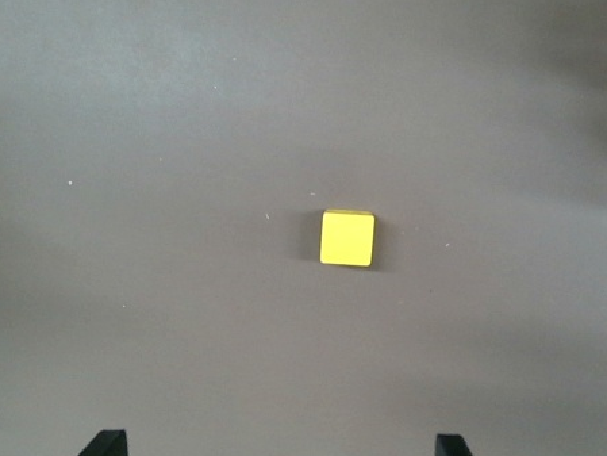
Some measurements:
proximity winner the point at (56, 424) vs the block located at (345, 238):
the block located at (345, 238)
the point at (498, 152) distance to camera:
21.0 inches
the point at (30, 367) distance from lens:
24.2 inches
